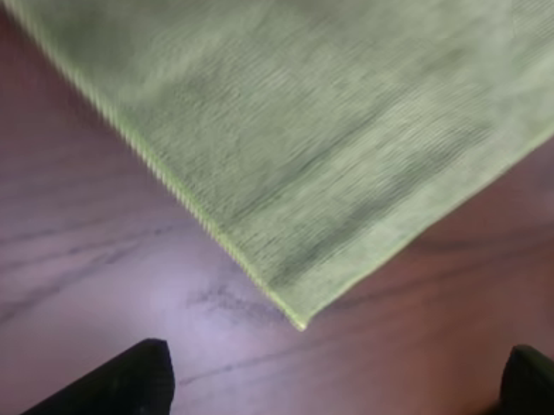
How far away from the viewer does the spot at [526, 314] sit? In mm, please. 272mm
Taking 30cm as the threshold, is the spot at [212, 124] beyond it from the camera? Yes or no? no
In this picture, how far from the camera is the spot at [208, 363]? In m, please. 0.217m
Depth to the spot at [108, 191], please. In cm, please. 17.9cm
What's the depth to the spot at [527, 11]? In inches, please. 7.9in
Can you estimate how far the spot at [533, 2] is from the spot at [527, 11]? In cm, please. 0.5cm
